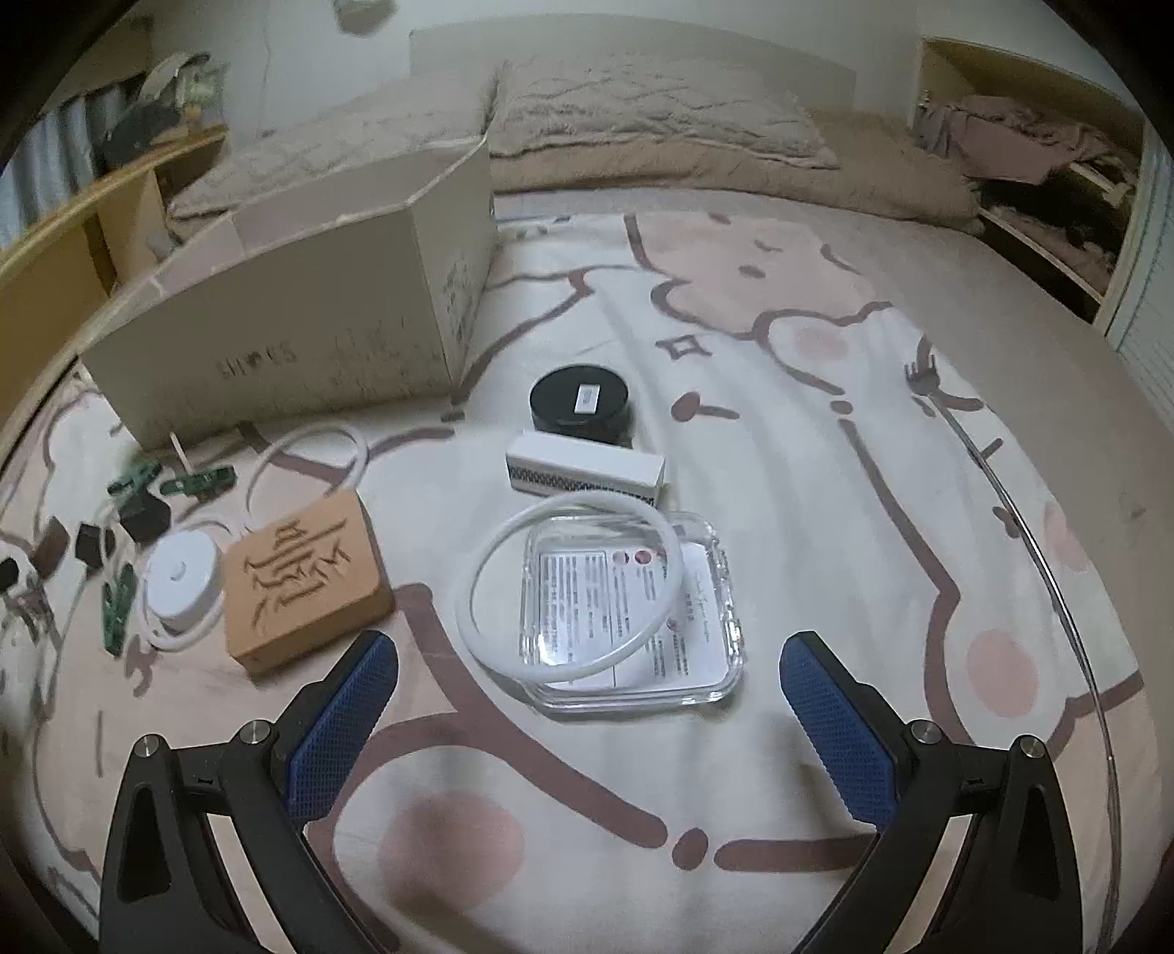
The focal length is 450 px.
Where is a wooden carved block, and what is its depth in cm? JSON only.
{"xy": [305, 580], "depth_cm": 14.8}
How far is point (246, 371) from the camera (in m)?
0.203
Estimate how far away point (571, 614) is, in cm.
15.6
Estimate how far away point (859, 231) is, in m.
0.533
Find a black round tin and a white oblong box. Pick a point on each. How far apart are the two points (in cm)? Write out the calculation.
Black round tin: at (580, 404), depth ≈ 21.0 cm
White oblong box: at (588, 470), depth ≈ 17.9 cm
Difference across the image ≈ 3.4 cm
Depth difference = 21.0 − 17.9 = 3.1 cm
Total distance = √(difference across the image² + depth difference²) = √(3.4² + 3.1²) = 4.6 cm
